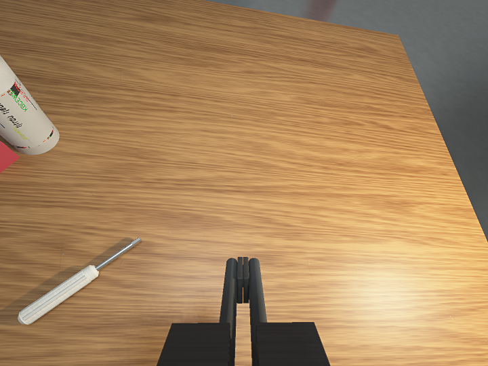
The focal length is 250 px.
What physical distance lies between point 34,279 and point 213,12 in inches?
21.32

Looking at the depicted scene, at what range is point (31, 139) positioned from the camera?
0.990 feet

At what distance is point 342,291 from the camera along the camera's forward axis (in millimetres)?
308

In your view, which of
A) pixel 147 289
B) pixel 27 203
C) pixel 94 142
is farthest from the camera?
pixel 94 142

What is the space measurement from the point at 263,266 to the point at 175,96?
289 millimetres

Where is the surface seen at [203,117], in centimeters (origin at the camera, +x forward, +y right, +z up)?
(39.4, -6.3, 10.1)

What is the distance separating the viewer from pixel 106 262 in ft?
0.890

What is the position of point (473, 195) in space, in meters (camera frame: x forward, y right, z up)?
(1.245, 1.126, -0.062)

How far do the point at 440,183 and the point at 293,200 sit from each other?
257 mm

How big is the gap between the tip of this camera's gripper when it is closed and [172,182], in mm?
249

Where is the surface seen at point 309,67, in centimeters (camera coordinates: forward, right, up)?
(49.0, 12.6, 22.3)

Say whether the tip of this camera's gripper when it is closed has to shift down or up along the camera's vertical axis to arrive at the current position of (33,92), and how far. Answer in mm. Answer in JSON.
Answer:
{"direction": "up", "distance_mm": 167}

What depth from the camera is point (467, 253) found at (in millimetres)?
360

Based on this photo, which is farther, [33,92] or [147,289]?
[33,92]

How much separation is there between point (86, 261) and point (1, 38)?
396mm

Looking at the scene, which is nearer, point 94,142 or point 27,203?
point 27,203

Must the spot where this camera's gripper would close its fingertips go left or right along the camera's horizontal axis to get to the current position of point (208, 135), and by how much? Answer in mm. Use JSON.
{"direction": "left", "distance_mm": 53}

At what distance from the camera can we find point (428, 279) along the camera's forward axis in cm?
33.3

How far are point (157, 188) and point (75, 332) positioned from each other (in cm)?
16.9

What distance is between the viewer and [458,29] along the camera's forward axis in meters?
1.995

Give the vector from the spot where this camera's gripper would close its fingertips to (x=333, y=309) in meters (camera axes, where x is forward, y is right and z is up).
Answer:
(0.187, 0.105, -0.111)

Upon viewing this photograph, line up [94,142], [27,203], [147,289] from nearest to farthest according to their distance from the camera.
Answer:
[147,289] → [27,203] → [94,142]

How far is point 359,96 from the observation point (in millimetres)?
476

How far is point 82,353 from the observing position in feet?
0.794

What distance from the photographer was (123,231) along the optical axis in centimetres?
29.9

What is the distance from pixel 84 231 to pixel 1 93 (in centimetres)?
15.9
